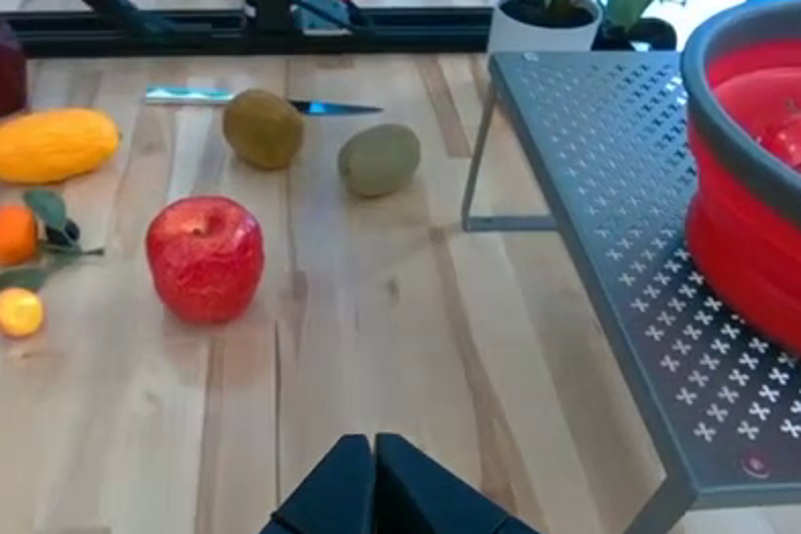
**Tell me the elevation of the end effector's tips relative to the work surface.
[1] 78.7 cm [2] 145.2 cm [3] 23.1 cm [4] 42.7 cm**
3

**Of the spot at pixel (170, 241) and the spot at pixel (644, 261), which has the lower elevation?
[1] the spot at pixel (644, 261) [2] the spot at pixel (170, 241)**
2

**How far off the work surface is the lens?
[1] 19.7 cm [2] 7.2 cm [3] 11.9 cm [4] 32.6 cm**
4

